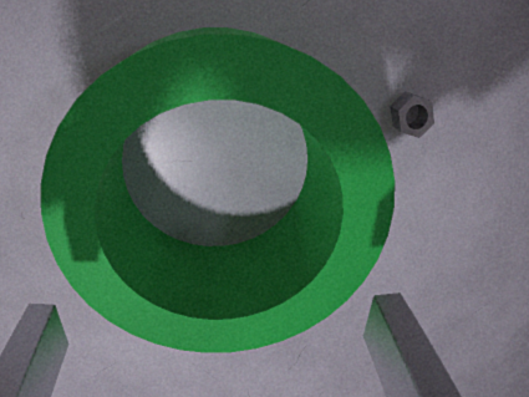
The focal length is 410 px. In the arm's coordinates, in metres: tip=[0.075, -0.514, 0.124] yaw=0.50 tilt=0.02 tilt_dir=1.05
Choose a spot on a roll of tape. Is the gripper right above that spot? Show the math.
Roll of tape: pixel (242, 275)
Spot straight below the gripper: (209, 198)
Gap right in the picture ≈ 0.012 m
Gap up in the picture ≈ -0.022 m
Picture right, in the arm's axes = (cos(yaw), sin(yaw)) = (cos(0.50), sin(0.50)) = (0.878, 0.479)
Picture up, in the arm's axes = (-sin(yaw), cos(yaw)) = (-0.479, 0.878)
Move = gap right × picture right + gap up × picture up = 0.012 × (0.878, 0.479) + (-0.022) × (-0.479, 0.878) = (0.021, -0.014) m
New position = tip + move = (0.075, -0.514) + (0.021, -0.014) = (0.096, -0.528) m
Length of the move = √(0.021² + (-0.014)²) = 0.025 m
Lined up (within 0.02 m)? 0.025 ≥ 0.02, so no
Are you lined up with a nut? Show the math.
Nut: pixel (421, 118)
Spot straight below the gripper: (209, 198)
Gap right in the picture ≈ 0.089 m
Gap up in the picture ≈ 0.036 m
Picture right, in the arm's axes = (cos(yaw), sin(yaw)) = (cos(0.50), sin(0.50)) = (0.878, 0.479)
Picture up, in the arm's axes = (-sin(yaw), cos(yaw)) = (-0.479, 0.878)
Move = gap right × picture right + gap up × picture up = 0.089 × (0.878, 0.479) + 0.036 × (-0.479, 0.878) = (0.061, 0.074) m
New position = tip + move = (0.075, -0.514) + (0.061, 0.074) = (0.136, -0.440) m
Length of the move = √(0.061² + 0.074²) = 0.096 m
Lined up (within 0.02 m)? 0.096 ≥ 0.02, so no
